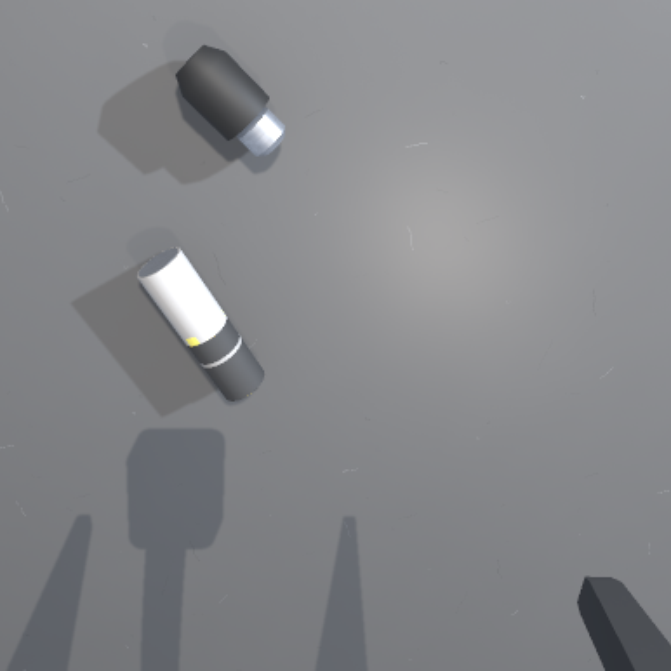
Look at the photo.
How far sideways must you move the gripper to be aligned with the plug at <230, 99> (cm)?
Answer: left: 1.5 centimeters
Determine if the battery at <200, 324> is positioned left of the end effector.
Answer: yes
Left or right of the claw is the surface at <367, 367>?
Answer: right
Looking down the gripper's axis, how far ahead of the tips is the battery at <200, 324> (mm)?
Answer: 155 millimeters
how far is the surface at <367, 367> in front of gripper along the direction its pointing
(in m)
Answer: 0.177 meters
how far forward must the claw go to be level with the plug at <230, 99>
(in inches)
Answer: 6.1 inches
